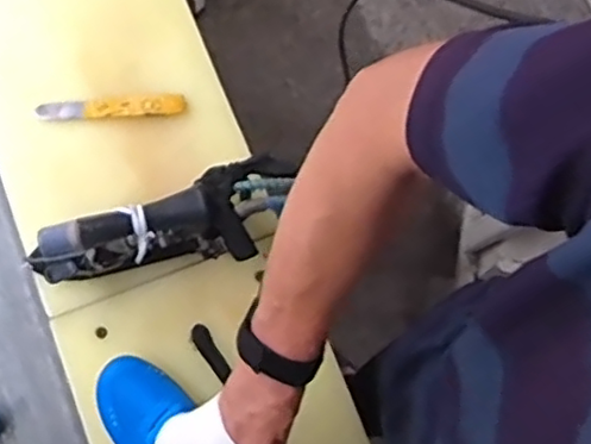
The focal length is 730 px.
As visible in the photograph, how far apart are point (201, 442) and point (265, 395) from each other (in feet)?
0.25

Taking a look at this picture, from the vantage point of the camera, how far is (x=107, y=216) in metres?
0.69

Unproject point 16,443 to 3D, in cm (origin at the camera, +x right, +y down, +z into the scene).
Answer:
(-29.6, 23.4, 77.6)

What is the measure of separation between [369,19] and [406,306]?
2.289ft

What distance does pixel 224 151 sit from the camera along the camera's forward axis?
32.73 inches

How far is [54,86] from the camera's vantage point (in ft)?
2.68

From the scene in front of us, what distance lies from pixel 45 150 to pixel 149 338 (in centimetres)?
22.9

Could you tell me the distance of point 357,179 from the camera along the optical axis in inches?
17.04

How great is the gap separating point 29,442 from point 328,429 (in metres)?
0.32

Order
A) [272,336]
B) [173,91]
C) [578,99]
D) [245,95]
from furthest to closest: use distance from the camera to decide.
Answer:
[245,95] > [173,91] > [272,336] > [578,99]

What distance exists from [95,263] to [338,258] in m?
0.34

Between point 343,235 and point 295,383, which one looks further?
point 295,383

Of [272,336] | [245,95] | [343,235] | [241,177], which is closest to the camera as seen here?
[343,235]

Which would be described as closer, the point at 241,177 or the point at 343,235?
the point at 343,235

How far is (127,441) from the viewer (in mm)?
717

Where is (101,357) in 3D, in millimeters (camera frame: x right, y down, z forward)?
(-200, 140, 757)

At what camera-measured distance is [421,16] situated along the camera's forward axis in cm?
178.6

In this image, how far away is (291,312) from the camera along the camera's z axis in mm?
499

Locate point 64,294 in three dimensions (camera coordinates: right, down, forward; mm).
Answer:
(-239, 75, 754)

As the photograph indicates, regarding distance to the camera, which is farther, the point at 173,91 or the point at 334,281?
the point at 173,91

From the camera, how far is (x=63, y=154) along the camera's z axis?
0.77 m

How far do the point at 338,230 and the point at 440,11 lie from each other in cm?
147.5

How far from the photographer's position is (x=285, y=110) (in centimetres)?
168.6
